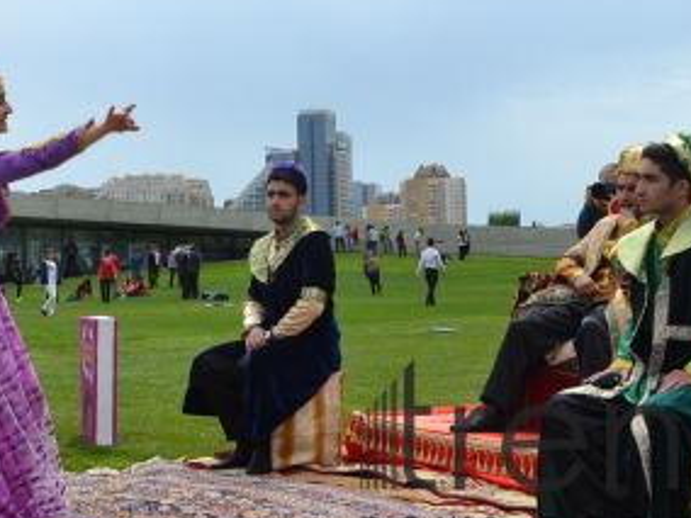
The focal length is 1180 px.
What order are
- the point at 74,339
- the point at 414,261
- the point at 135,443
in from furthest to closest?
the point at 414,261, the point at 74,339, the point at 135,443

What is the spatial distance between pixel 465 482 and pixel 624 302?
1.39 meters

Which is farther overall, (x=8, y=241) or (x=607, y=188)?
(x=8, y=241)

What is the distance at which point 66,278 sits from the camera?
46099 millimetres

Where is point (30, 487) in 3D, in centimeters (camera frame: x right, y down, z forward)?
(-137, 99, 510)

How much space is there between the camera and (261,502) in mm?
6230

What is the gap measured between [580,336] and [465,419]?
35.3 inches

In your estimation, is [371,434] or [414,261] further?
[414,261]

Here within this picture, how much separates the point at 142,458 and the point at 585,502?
11.5 feet

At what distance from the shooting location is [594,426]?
5565 mm

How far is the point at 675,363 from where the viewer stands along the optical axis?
563 cm

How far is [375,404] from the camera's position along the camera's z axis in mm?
9027

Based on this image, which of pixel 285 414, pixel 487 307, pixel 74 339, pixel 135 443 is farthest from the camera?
pixel 487 307

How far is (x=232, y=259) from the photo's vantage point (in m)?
59.4

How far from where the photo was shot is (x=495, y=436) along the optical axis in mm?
7507

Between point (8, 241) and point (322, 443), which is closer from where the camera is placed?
point (322, 443)

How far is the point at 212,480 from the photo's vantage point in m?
6.95

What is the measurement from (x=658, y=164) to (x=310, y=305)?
2379 mm

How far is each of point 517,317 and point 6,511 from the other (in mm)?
4121

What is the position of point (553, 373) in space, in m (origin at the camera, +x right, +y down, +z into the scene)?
(1.32, 0.73, 7.81)

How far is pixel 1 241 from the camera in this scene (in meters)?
51.9

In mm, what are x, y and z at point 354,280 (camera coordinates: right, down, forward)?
(236, 680, 37750)

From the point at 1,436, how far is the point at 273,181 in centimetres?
281
